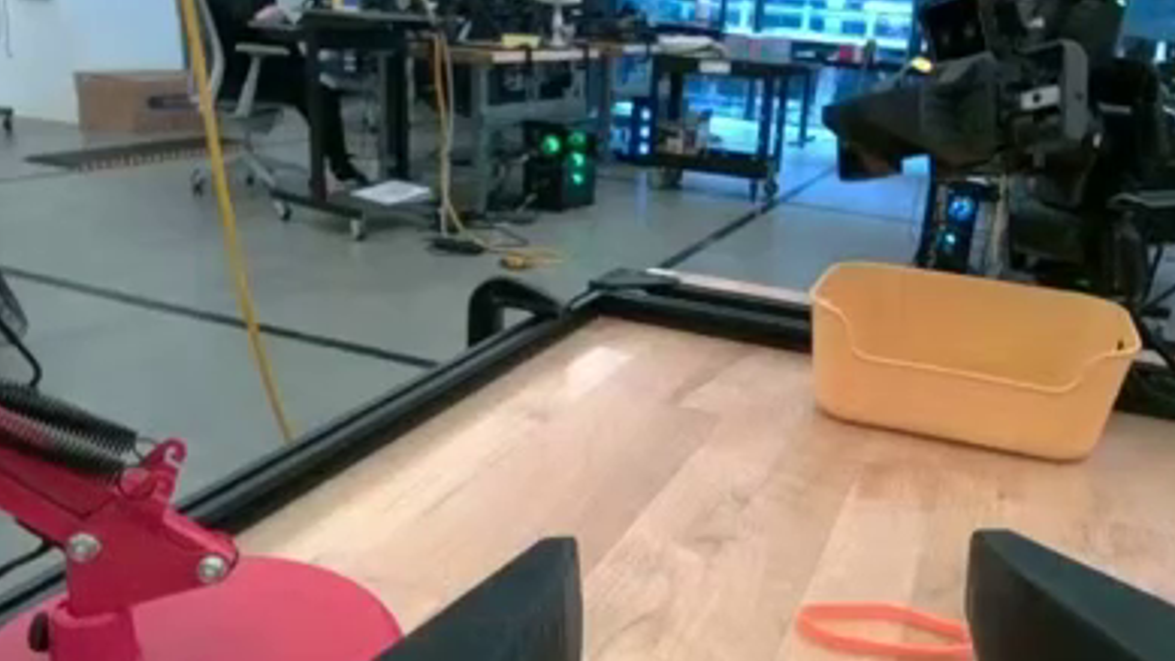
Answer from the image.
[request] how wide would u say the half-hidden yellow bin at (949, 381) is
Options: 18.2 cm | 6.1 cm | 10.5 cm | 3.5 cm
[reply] 18.2 cm
